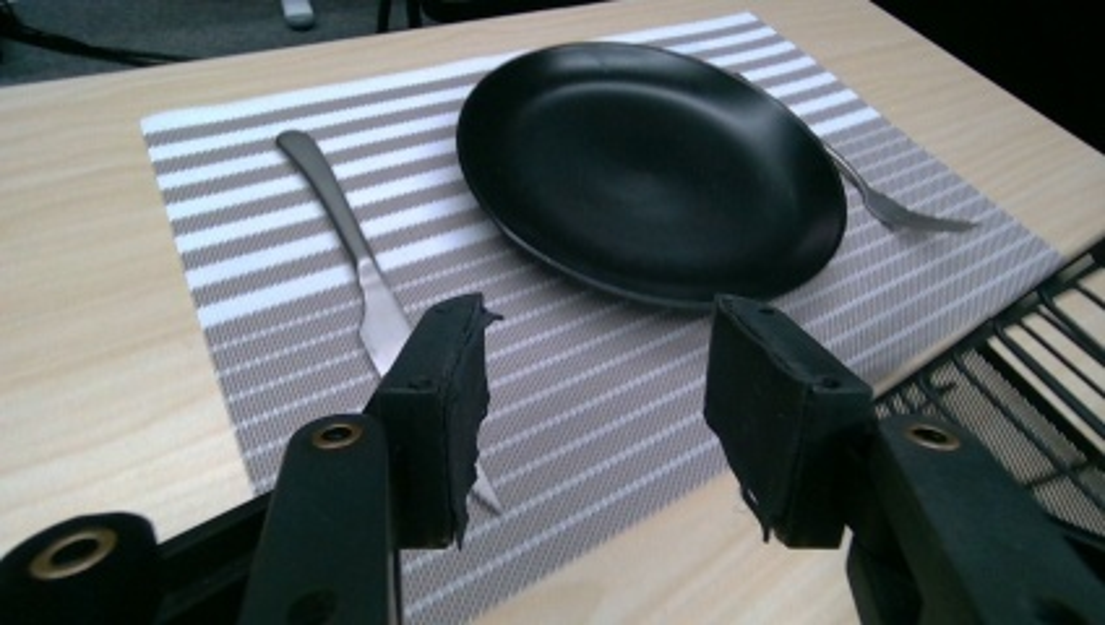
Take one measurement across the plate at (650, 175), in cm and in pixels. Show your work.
Physical span ≈ 20.7 cm
Opposite edges: (463, 112), (839, 237)
Span in pixels = √((839 − 463)² + (237 − 112)²) = 396 px
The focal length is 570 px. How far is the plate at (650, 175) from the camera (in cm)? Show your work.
Depth = focal length × physical span ÷ span in pixels = 570 × 20.7 ÷ 396 = 29.8 cm
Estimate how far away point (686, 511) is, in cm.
22.1
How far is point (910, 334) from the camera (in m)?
0.290
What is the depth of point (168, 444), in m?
0.209
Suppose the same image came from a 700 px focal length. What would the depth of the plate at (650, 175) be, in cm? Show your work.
Depth = focal length × physical span ÷ span in pixels = 700 × 20.7 ÷ 396 = 36.6 cm
